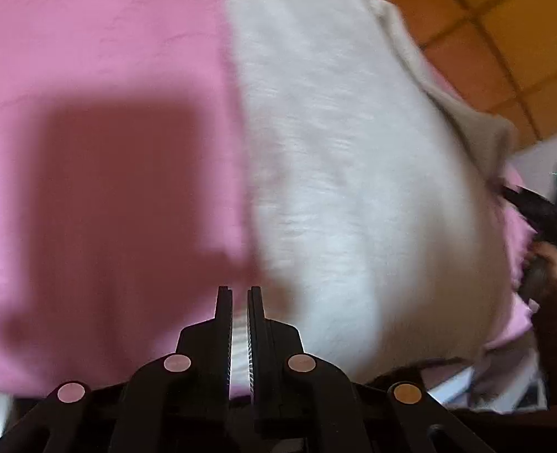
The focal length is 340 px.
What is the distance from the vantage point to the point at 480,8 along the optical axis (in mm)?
510

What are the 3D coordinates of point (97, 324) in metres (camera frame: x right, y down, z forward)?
(-0.067, 0.038, 0.110)

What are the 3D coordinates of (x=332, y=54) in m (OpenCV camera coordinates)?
(0.049, -0.144, 0.258)

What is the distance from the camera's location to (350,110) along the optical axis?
244mm

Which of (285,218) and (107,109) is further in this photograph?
(285,218)

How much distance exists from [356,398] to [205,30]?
207 mm

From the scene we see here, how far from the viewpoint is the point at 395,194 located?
0.248m

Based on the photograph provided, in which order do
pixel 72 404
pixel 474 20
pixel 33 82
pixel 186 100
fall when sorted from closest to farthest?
pixel 72 404, pixel 33 82, pixel 186 100, pixel 474 20

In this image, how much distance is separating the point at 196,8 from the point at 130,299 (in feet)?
0.606

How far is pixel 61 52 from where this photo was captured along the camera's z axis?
0.122 meters

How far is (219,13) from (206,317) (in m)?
0.193

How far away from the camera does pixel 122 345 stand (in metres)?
0.114

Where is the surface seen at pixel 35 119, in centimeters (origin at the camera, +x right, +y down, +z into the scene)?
(-10.2, -4.5, 11.0)

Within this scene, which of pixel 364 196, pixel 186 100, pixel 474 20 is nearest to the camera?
pixel 186 100

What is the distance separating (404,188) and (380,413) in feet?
0.715

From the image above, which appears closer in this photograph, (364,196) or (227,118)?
(227,118)

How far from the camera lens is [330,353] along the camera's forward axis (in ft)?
0.559

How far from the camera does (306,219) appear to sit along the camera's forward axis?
18.1 centimetres

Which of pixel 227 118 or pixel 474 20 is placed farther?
pixel 474 20

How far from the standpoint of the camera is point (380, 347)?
0.198 meters

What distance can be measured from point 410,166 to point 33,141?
278 millimetres

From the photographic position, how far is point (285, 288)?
163 mm

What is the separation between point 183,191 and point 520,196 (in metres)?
0.527
